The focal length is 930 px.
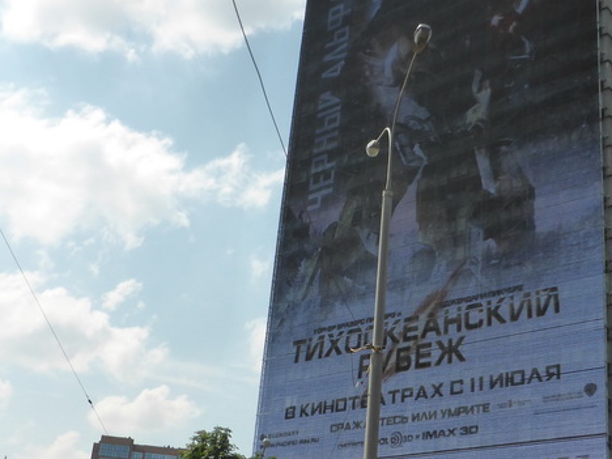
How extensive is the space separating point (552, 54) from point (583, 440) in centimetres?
3311

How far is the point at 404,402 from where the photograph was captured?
77.5 meters

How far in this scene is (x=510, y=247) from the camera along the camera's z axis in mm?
74494

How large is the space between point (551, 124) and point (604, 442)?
88.5 feet

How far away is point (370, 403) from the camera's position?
46.7 feet

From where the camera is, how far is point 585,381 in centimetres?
6583

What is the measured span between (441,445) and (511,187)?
22095mm

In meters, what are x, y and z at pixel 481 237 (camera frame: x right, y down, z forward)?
(14.79, 0.65, 77.13)

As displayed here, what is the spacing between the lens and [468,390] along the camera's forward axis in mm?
72718

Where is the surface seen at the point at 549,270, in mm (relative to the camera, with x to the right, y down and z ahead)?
(19098, 3151, 71178)

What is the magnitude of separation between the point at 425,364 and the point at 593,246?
17.3 meters

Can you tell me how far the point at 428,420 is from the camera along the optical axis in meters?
75.3

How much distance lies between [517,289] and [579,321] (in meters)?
6.42

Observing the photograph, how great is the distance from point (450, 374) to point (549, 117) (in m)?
23.0

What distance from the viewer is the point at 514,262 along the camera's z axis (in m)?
73.7

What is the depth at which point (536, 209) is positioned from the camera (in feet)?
244

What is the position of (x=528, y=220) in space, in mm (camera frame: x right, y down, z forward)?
(18229, -775, 74636)

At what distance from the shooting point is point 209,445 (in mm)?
46127
